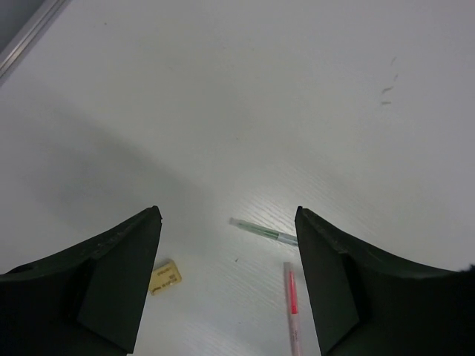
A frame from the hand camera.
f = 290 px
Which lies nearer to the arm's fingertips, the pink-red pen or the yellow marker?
The yellow marker

